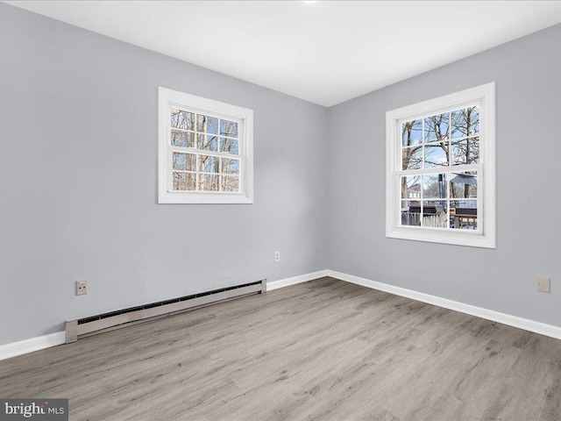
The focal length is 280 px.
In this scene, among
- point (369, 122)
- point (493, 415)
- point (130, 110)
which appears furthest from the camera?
point (369, 122)

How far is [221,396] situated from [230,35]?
109 inches

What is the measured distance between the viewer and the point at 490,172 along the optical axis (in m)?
2.65

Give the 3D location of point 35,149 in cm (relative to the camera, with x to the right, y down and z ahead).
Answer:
(-190, -47, 214)

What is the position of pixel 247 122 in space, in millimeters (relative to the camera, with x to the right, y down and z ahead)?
(-402, -1077, 3375)

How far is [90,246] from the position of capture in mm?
2369

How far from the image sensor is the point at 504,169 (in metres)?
2.57

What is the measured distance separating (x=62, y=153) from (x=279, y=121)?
2.39 metres

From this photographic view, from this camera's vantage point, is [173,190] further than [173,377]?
Yes

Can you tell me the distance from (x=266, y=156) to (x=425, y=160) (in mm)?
1921

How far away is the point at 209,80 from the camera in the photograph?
10.1 feet

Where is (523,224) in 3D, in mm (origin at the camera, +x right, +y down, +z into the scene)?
(2165, 121, 2457)

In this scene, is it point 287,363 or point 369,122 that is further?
point 369,122

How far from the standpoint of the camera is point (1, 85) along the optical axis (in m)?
2.03

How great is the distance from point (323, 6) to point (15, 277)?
310cm

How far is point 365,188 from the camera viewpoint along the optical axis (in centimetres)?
377

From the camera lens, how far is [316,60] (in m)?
2.88

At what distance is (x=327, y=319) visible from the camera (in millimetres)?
2688

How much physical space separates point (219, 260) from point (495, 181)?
2.91m

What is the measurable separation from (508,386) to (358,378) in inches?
35.2

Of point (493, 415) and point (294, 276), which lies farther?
point (294, 276)

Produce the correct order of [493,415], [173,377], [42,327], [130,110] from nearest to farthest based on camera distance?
[493,415] → [173,377] → [42,327] → [130,110]

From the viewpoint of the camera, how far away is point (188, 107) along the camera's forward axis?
9.74 ft
